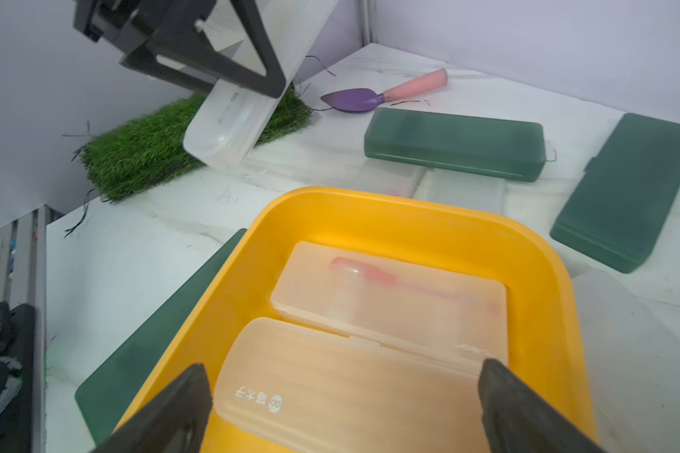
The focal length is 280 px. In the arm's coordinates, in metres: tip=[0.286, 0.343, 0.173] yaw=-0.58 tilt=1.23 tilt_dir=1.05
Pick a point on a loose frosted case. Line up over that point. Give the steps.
Loose frosted case: pixel (460, 187)
Spot straight below the gripper: (370, 440)
Gap right in the image ≈ 0.119 m
Gap up in the image ≈ 0.219 m
Image right, in the arm's axes = (cos(yaw), sin(yaw)) = (cos(-0.58), sin(-0.58)) = (0.836, -0.548)
Image up, in the arm's axes = (-sin(yaw), cos(yaw)) = (0.548, 0.836)
Move = gap right × image right + gap up × image up = 0.119 × (0.836, -0.548) + 0.219 × (0.548, 0.836) = (0.219, 0.118) m
Goal = tip + move = (0.286, 0.343) + (0.219, 0.118) = (0.505, 0.461) m
Length of the move = √(0.219² + 0.118²) = 0.249 m
Already lined up (within 0.02 m)? 0.249 ≥ 0.02, so no
